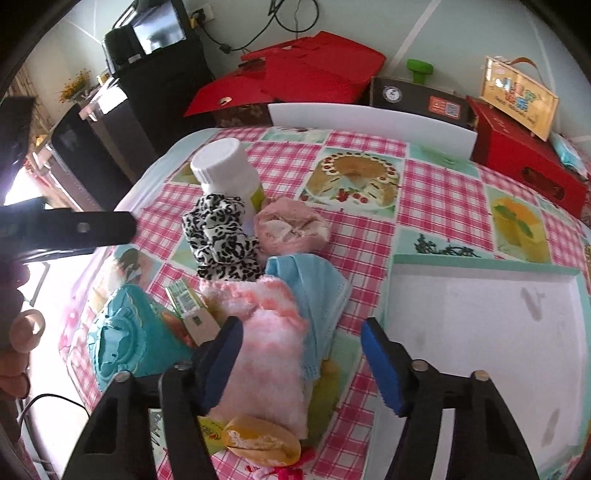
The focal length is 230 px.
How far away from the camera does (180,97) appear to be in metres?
0.488

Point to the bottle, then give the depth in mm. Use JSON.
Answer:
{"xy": [229, 170], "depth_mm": 174}

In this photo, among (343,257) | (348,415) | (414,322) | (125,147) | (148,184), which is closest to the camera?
(348,415)

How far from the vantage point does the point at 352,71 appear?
0.307 meters

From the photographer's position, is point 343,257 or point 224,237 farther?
point 343,257

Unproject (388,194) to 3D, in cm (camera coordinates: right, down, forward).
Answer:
(10.6, -7.9, 24.7)

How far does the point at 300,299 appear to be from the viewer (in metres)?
0.143

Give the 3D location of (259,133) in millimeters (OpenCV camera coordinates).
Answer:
(-75, -234, 368)

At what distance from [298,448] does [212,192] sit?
20.9cm

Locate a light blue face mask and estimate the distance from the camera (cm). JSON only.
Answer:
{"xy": [314, 291], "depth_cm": 15.3}

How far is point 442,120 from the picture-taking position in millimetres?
277

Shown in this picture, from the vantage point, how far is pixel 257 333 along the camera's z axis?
0.442 ft

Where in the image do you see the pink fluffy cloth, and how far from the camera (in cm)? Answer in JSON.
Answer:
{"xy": [266, 350], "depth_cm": 12.4}

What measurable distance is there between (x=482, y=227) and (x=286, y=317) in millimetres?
245

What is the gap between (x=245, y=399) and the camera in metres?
0.115

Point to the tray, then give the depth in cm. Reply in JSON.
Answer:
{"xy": [480, 332], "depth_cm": 14.7}

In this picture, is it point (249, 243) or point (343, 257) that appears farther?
point (343, 257)

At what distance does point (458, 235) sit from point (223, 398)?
263 mm

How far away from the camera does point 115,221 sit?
0.087 meters

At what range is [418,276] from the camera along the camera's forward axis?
0.185 meters

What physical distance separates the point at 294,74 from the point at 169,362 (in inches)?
18.47

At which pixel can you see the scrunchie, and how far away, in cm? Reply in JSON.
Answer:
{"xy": [221, 236], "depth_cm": 15.8}
